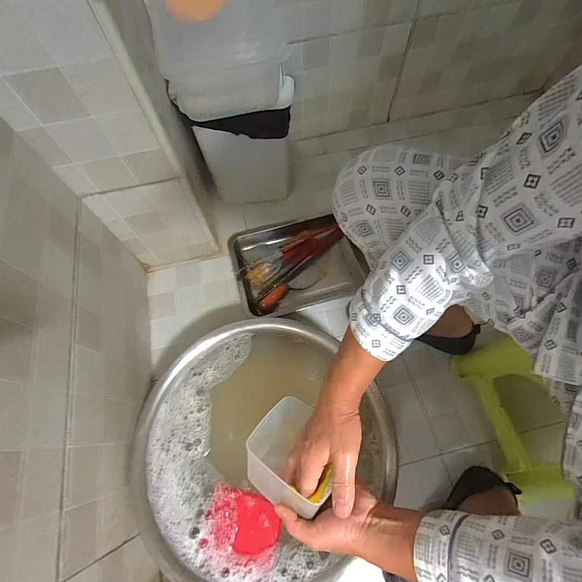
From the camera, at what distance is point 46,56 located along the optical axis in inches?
15.90

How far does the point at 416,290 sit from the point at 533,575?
0.259 m

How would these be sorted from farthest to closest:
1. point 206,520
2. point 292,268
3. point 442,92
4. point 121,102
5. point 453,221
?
point 442,92 → point 292,268 → point 206,520 → point 121,102 → point 453,221

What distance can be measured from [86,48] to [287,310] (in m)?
0.598

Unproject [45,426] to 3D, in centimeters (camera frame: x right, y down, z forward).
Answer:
(-31.6, 17.5, 40.8)

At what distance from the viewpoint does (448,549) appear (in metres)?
0.319

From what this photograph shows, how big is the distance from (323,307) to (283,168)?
1.373ft

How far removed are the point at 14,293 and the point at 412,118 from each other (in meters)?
1.149

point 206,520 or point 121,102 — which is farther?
point 206,520

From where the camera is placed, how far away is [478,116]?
1.094 metres

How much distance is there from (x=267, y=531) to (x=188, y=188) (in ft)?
2.121

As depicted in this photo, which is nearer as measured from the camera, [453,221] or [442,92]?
[453,221]

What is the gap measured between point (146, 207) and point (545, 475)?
2.998ft

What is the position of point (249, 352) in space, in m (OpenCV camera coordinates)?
(-0.084, 0.126, 0.645)

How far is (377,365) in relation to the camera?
37.3cm

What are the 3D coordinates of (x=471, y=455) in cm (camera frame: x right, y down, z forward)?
(37.7, 34.3, 66.1)

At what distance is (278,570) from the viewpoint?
1.614ft

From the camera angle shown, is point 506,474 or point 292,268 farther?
point 292,268

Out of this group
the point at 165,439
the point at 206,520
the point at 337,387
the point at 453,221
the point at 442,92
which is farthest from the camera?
the point at 442,92

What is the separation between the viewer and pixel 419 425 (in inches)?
27.99

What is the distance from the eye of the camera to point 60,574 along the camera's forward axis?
37.9 centimetres

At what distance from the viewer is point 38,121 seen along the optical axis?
0.469 meters

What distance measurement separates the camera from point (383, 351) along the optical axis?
0.365m
